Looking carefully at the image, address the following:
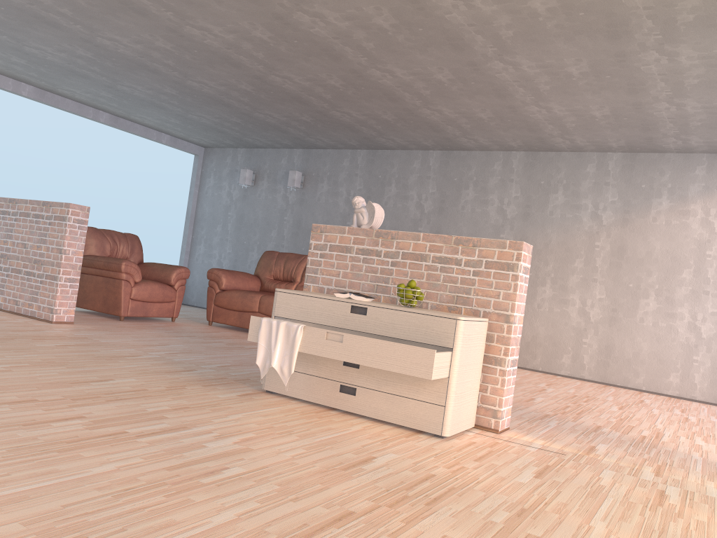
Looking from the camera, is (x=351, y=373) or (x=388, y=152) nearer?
(x=351, y=373)

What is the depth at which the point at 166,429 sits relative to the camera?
258cm

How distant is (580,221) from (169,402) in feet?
16.9

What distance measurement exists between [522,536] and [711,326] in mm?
5108

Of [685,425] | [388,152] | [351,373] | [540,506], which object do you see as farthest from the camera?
[388,152]

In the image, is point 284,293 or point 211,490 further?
point 284,293

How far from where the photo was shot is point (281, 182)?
350 inches

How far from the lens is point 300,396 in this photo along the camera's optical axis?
3.49m

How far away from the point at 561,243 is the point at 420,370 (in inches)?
176

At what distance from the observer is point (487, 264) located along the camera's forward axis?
137 inches

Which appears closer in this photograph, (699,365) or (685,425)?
(685,425)

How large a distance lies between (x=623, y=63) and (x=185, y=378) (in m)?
3.61

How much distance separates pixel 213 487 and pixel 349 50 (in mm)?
3680

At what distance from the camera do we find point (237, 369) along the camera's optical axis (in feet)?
14.2

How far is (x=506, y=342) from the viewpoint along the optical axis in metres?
3.40

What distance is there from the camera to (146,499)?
1812 millimetres

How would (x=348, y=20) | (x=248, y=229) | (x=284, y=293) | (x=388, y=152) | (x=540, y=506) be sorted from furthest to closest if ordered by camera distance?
1. (x=248, y=229)
2. (x=388, y=152)
3. (x=348, y=20)
4. (x=284, y=293)
5. (x=540, y=506)

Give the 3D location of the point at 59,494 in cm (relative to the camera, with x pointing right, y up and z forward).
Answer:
(-85, -64, 177)

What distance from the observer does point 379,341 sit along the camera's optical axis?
304 centimetres

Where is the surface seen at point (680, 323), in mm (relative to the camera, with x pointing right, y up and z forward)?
(3231, -544, 6221)

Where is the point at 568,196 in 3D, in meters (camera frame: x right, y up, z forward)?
(2.32, 0.80, 6.88)

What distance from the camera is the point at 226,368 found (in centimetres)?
428

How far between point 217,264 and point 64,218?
398 centimetres
